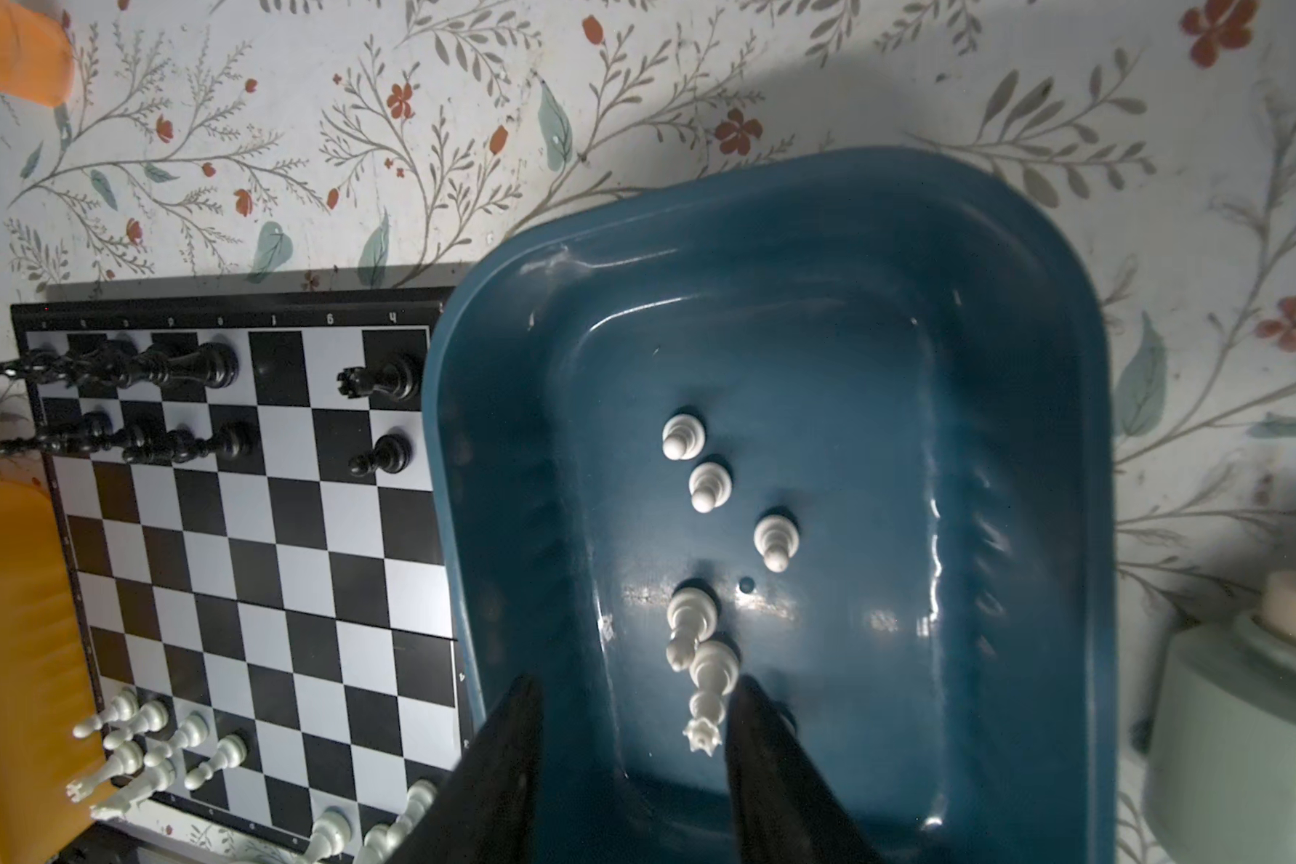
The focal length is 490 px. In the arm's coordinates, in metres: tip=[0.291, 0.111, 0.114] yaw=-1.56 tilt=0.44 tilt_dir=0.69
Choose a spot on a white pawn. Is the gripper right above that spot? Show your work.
White pawn: pixel (120, 710)
Going straight down, the gripper lands at: (703, 529)
Gap right in the image ≈ -0.331 m
Gap up in the image ≈ -0.126 m
Image right, in the arm's axes = (cos(yaw), sin(yaw)) = (cos(-1.56), sin(-1.56)) = (0.011, -1.000)
Image up, in the arm's axes = (-sin(yaw), cos(yaw)) = (1.000, 0.011)
Move = gap right × image right + gap up × image up = -0.331 × (0.011, -1.000) + (-0.126) × (1.000, 0.011) = (-0.130, 0.330) m
Goal = tip + move = (0.291, 0.111) + (-0.130, 0.330) = (0.161, 0.441) m
Distance to move = √((-0.130)² + 0.330²) = 0.355 m
Lined up (within 0.02 m)? 0.355 ≥ 0.02, so no
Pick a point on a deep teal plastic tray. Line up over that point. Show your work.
Deep teal plastic tray: pixel (852, 301)
Going straight down, the gripper lands at: (703, 529)
Gap right in the image ≈ 0.049 m
Gap up in the image ≈ 0.079 m
Image right, in the arm's axes = (cos(yaw), sin(yaw)) = (cos(-1.56), sin(-1.56)) = (0.011, -1.000)
Image up, in the arm's axes = (-sin(yaw), cos(yaw)) = (1.000, 0.011)
Move = gap right × image right + gap up × image up = 0.049 × (0.011, -1.000) + 0.079 × (1.000, 0.011) = (0.080, -0.048) m
Goal = tip + move = (0.291, 0.111) + (0.080, -0.048) = (0.371, 0.063) m
Distance to move = √(0.080² + (-0.048)²) = 0.093 m
Lined up before the move (within 0.02 m)? 0.093 ≥ 0.02, so no
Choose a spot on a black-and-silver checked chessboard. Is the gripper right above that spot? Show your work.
Black-and-silver checked chessboard: pixel (261, 579)
Going straight down, the gripper lands at: (703, 529)
Gap right in the image ≈ -0.216 m
Gap up in the image ≈ -0.040 m
Image right, in the arm's axes = (cos(yaw), sin(yaw)) = (cos(-1.56), sin(-1.56)) = (0.011, -1.000)
Image up, in the arm's axes = (-sin(yaw), cos(yaw)) = (1.000, 0.011)
Move = gap right × image right + gap up × image up = -0.216 × (0.011, -1.000) + (-0.040) × (1.000, 0.011) = (-0.042, 0.216) m
Goal = tip + move = (0.291, 0.111) + (-0.042, 0.216) = (0.249, 0.327) m
Distance to move = √((-0.042)² + 0.216²) = 0.220 m
Lined up (within 0.02 m)? 0.220 ≥ 0.02, so no
